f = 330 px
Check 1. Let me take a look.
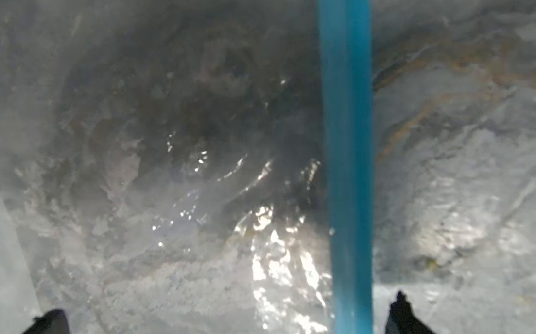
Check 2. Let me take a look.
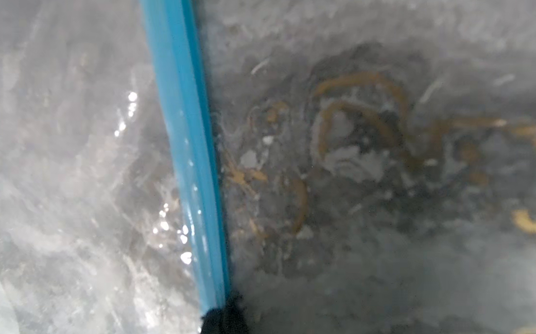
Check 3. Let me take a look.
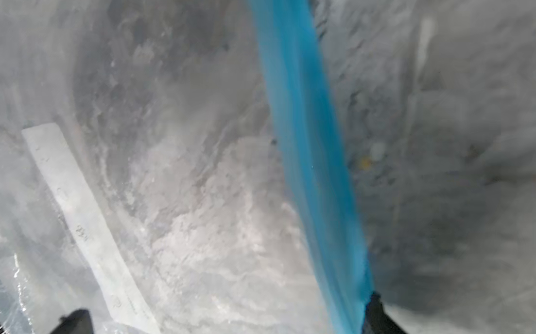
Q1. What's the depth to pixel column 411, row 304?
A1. That's 10.5 centimetres.

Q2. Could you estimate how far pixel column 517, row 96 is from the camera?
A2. It's 7.0 centimetres away.

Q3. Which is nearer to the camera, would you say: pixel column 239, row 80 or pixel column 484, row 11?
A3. Going with pixel column 484, row 11.

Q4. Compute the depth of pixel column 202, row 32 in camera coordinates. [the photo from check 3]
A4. 9.5 centimetres, roughly.

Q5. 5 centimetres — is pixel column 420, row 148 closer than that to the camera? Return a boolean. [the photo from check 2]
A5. false

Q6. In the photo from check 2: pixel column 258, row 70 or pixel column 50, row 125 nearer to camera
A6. Pixel column 258, row 70, by the look of it.

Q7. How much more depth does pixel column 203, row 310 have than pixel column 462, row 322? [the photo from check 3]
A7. 6.7 centimetres farther.

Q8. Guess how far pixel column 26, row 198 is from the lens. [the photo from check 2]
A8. Estimated at 12.2 centimetres.

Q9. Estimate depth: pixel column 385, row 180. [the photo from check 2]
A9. Around 6.8 centimetres.

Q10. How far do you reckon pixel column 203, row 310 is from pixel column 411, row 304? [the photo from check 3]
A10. About 10.1 centimetres apart.

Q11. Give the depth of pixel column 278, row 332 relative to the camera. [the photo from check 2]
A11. The camera is 9.4 centimetres from pixel column 278, row 332.

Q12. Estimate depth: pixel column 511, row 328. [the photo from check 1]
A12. The camera is 11.5 centimetres from pixel column 511, row 328.

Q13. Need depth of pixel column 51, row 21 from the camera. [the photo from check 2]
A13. That's 8.5 centimetres.

